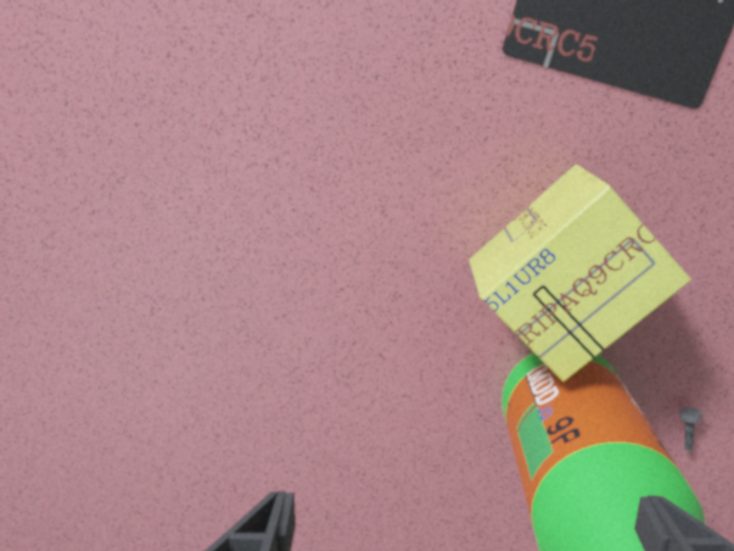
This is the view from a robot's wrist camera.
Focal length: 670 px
**Question:** what move, relative to the hand itself, reaches the card at 627,42
**Answer:** 7.6cm right; 10.1cm up; 15.7cm forward

**Question:** what move, relative to the hand itself, reaches the box at 575,272
**Answer:** 5.0cm right; 2.3cm up; 10.2cm forward

**Question:** what move, relative to the hand itself, reaches the point at 66,274
**Answer:** 16.8cm left; 0.0cm up; 15.8cm forward

**Question:** what move, relative to the hand itself, reaches the point at 301,529
**Answer:** 6.6cm left; 13.8cm down; 14.8cm forward

**Question:** what move, relative to the hand itself, reaches the point at 502,101
**Answer:** 2.7cm right; 7.8cm up; 15.8cm forward

**Question:** How far must you still advance to be level with the bottle at 588,471?
**Answer:** 5.4cm

